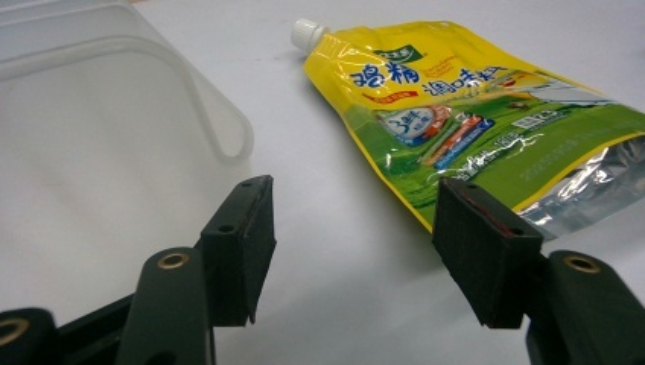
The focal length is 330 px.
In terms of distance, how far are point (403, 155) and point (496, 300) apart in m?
0.087

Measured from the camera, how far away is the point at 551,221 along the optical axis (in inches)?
5.47

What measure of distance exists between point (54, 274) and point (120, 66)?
164mm

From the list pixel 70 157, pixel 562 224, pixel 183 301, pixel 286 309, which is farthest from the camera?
pixel 70 157

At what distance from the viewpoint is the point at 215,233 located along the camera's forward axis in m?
0.067

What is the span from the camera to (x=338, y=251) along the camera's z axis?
0.133m

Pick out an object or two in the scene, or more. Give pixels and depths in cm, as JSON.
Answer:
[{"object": "pouch", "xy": [472, 114], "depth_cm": 15.1}, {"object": "tub", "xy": [105, 143], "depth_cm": 18.1}]

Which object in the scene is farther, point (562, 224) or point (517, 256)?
point (562, 224)

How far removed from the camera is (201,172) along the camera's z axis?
0.542 feet

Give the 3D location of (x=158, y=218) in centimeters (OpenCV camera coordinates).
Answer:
(-7.4, 1.6, 14.9)

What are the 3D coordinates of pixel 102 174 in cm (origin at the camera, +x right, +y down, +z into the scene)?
(-11.1, -0.4, 16.6)

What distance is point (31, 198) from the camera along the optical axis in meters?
0.156

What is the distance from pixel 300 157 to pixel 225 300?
108 millimetres

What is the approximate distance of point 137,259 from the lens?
13.7 centimetres

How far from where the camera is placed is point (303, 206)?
0.149 metres

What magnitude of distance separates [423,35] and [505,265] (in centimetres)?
22.7

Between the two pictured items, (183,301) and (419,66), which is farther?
(419,66)

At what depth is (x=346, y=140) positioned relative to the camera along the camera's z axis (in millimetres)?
180
